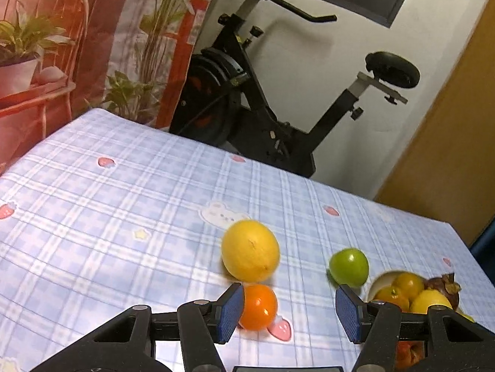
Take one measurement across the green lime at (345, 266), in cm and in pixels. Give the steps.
True size ≈ 4.9 cm
Endpoints: (329, 259), (369, 276)
Size in the image = √((369 − 329)² + (276 − 259)²) = 43 px
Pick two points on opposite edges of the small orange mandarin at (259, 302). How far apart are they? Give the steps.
True size ≈ 3.9 cm
Endpoints: (256, 331), (262, 284)
Size in the image = √((262 − 256)² + (331 − 284)²) = 47 px
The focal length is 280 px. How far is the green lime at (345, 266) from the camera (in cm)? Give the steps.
Distance = focal length × true size / size in the image = 280 × 4.9 / 43 = 31.9 cm
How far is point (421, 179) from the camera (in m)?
0.653
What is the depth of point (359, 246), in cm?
39.8
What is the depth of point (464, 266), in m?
0.505
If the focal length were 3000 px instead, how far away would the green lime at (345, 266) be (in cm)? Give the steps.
Distance = focal length × true size / size in the image = 3000 × 4.9 / 43 = 341.9 cm
